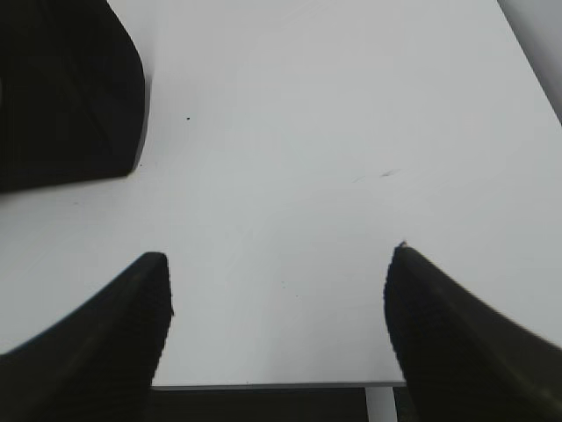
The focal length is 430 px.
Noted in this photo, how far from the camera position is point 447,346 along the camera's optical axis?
0.276ft

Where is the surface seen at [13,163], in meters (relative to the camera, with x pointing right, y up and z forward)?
(-0.247, 0.028, 0.398)

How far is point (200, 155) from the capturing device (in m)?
0.419

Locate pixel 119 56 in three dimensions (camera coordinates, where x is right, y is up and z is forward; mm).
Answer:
(-157, 133, 417)

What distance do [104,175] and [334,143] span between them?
0.222 meters

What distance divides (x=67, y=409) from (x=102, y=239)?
336 mm

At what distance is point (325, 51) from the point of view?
490 mm

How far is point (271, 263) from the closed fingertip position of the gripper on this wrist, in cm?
22.5

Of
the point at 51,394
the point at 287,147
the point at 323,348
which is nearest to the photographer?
the point at 51,394

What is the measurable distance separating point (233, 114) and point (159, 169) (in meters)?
0.094

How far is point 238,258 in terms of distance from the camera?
350 millimetres

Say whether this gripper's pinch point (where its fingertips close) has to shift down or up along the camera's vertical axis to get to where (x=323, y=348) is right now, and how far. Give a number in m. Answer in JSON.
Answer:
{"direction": "down", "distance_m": 0.081}

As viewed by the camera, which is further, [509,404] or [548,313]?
[548,313]

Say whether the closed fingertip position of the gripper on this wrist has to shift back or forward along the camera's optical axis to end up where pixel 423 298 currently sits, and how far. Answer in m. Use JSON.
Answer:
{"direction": "back", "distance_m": 0.026}

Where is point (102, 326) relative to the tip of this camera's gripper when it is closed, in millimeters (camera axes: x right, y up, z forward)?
(-33, 1, -40)

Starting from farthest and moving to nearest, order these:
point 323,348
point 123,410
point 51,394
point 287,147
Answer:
point 287,147
point 323,348
point 123,410
point 51,394

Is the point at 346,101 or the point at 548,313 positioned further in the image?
the point at 346,101

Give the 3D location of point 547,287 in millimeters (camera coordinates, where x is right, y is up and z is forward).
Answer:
(189, -66, 311)

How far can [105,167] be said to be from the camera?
0.409 meters

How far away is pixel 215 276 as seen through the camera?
0.343 m

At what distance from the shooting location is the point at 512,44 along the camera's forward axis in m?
0.468

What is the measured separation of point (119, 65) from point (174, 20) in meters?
0.174

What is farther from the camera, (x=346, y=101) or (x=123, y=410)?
(x=346, y=101)

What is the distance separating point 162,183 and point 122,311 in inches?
12.93

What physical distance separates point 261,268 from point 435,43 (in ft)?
1.060

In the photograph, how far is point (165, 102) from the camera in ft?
1.533

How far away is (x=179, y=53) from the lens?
0.516 metres
